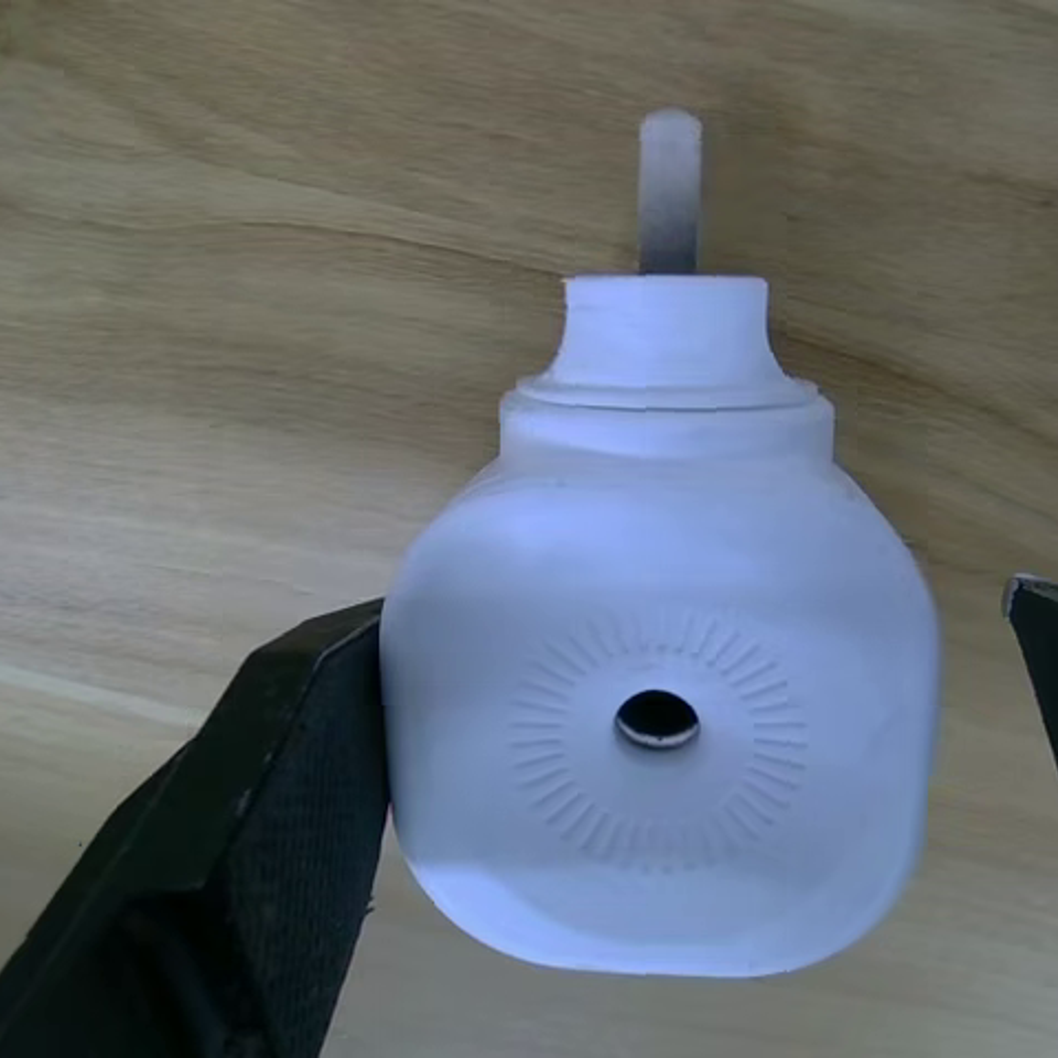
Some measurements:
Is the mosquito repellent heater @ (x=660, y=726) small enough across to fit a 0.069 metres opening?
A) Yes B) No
A
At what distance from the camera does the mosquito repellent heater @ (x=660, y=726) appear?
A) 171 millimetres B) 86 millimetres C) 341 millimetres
B
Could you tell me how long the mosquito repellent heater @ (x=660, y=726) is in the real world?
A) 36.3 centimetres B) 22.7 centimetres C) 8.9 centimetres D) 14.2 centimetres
C
